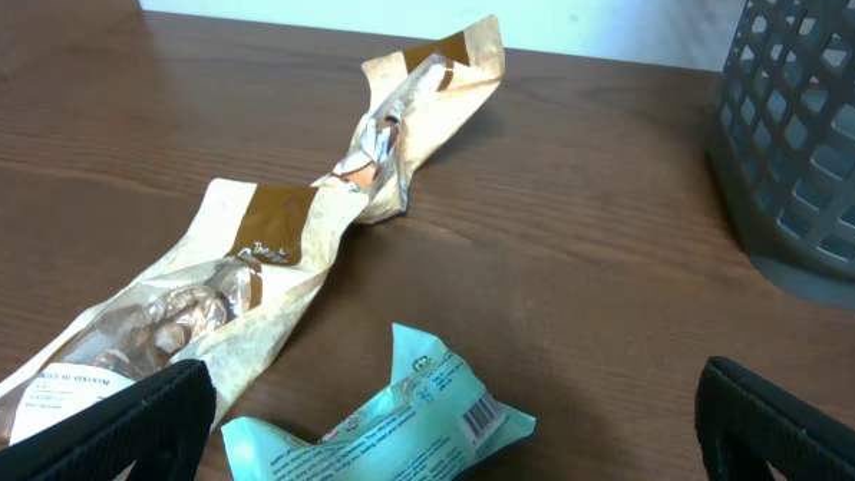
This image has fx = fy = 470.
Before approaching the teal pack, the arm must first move 0.0 cm right and 8.4 cm down.
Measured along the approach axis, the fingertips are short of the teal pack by 6.3 cm.
